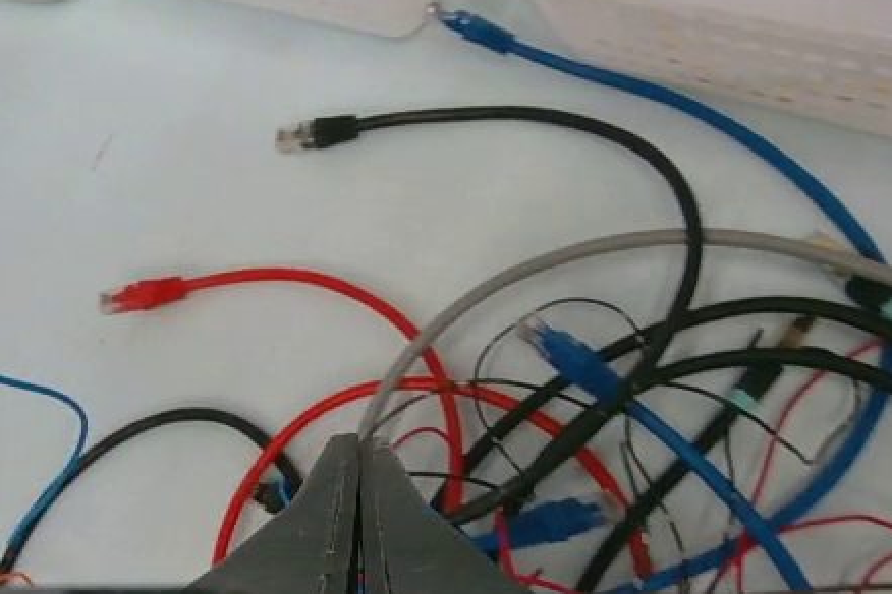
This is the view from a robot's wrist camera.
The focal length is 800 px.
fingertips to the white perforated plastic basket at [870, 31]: 0.183 m
